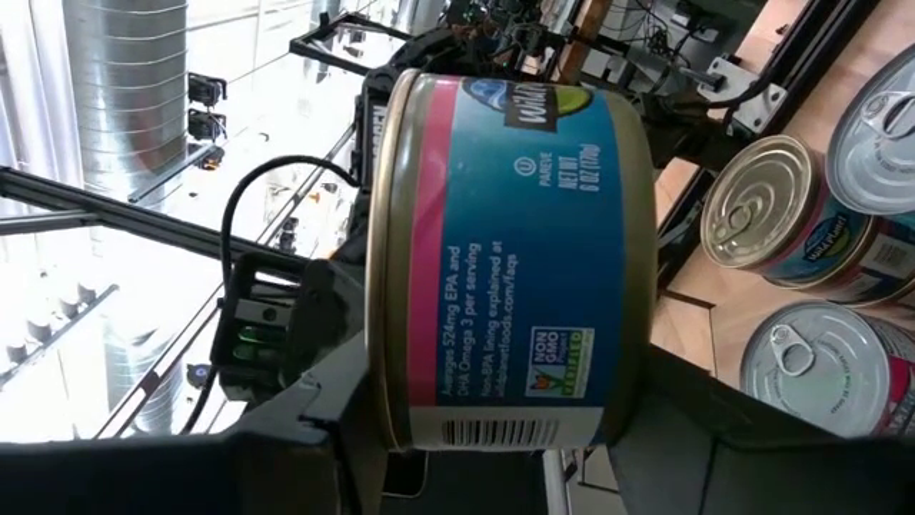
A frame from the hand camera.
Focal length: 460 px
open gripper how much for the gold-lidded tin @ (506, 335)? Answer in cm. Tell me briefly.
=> 4.6 centimeters wide.
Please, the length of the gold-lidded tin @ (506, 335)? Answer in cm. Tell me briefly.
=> About 6.9 centimeters, I think.
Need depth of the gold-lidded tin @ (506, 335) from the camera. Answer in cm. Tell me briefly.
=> Roughly 7.4 centimeters.
